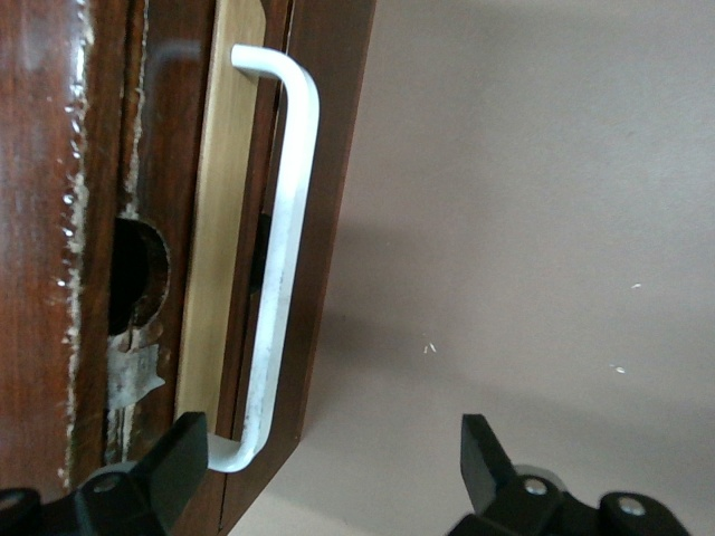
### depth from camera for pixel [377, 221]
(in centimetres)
30.7 centimetres

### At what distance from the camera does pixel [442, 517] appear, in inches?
12.9 inches

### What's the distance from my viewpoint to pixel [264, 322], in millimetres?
163 millimetres

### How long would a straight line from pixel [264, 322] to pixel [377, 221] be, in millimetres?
161 millimetres

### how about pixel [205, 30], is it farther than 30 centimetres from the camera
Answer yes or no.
no

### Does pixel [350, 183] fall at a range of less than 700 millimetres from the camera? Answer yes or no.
yes

